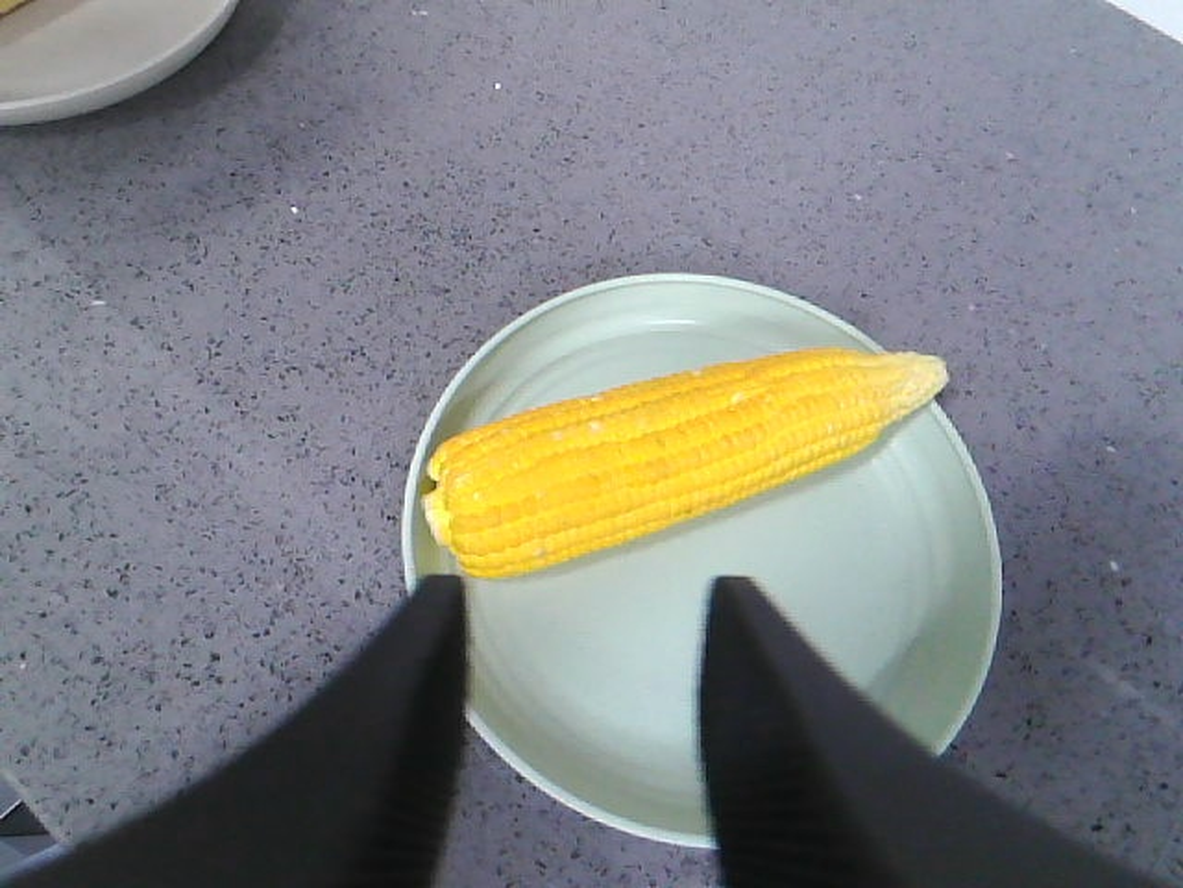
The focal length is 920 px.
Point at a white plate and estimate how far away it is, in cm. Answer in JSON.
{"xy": [76, 56], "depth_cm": 38.6}
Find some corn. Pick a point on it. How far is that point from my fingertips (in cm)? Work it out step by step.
Where the fingertips would meet: at (590, 639), depth ~ 12.0 cm
Corn: at (548, 485), depth ~ 27.2 cm
Ahead = object depth - fingertip depth = 27.2 - 12.0 = 15.2 cm
Right of the fingertips ~ -1.2 cm
Down from the fingertips ~ -0.8 cm
Straight-line distance = sqrt(ahead**2 + right**2 + down**2) = sqrt(15.2**2 + (-1.2)**2 + (-0.8)**2) = 15.3 cm
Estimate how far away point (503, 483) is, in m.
0.271
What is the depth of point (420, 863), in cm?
9.3
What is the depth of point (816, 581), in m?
0.307
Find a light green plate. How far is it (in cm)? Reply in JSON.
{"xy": [873, 550], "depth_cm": 31.3}
